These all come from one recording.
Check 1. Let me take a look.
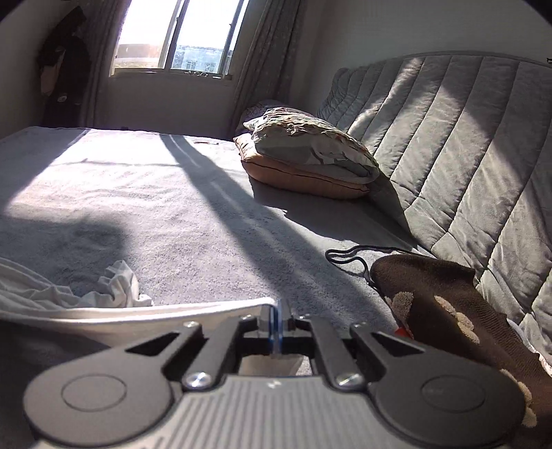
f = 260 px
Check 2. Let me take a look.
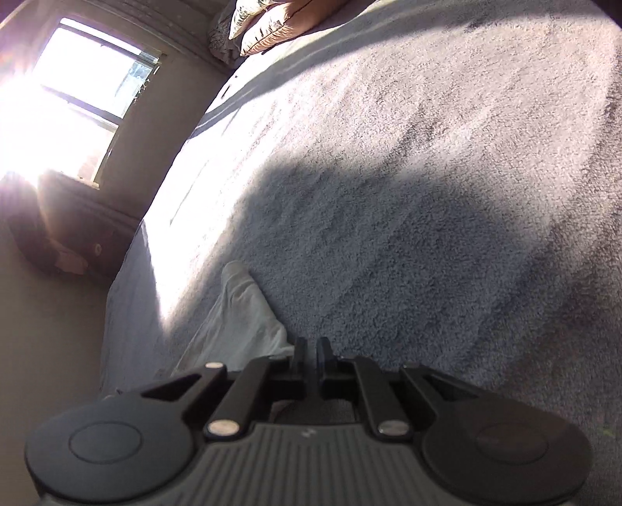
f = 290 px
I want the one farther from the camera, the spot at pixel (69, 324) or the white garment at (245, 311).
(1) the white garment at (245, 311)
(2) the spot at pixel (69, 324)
2
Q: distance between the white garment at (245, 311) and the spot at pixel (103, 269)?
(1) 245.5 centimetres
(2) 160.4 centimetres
1
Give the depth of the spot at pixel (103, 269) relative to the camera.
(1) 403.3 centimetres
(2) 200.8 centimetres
2
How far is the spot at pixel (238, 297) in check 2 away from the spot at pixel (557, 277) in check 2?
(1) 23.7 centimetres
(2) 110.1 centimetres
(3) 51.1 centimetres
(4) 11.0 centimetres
1
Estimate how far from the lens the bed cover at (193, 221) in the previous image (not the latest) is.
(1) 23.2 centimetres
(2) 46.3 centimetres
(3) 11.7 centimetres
2
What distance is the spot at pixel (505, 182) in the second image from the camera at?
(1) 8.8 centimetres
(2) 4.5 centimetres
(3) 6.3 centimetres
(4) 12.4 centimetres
4
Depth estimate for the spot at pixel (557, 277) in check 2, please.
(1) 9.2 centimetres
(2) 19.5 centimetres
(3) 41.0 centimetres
1
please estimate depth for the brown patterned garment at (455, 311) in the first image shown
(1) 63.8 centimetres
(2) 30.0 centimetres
2
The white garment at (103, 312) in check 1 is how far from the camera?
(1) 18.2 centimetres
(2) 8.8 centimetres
1
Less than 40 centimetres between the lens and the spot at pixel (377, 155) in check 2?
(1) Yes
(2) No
1
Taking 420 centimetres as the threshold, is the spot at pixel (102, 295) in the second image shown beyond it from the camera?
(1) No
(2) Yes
1
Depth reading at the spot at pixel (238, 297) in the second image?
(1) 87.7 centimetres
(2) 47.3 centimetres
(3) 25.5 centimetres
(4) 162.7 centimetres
3
